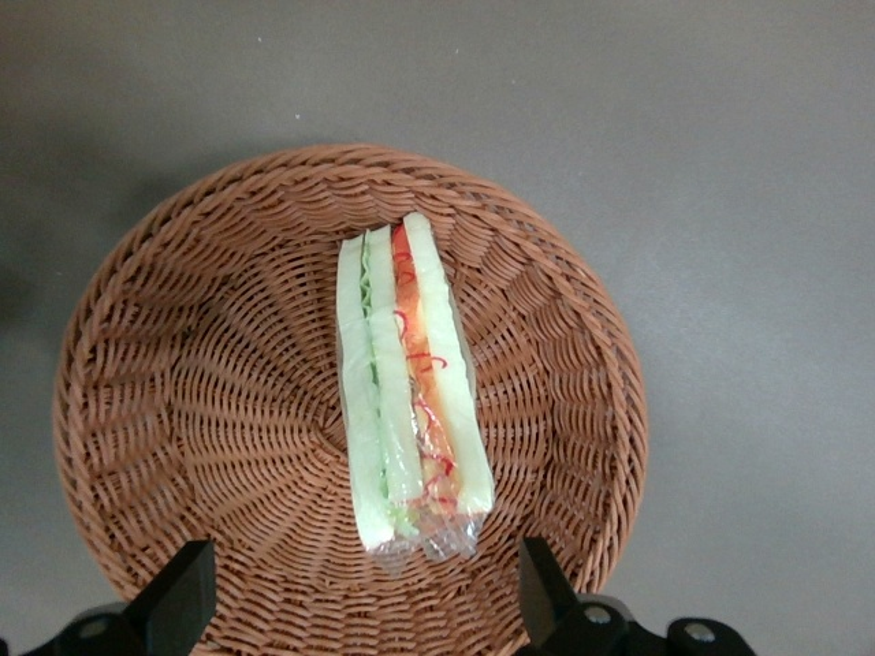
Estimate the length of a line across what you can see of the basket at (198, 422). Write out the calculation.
True span ≈ 28.5 cm
Edges: (55, 399), (643, 399)
Span in the image = 643 - 55 = 588 px
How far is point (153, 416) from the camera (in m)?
0.294
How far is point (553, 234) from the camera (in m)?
0.240
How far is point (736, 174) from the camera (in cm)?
28.8
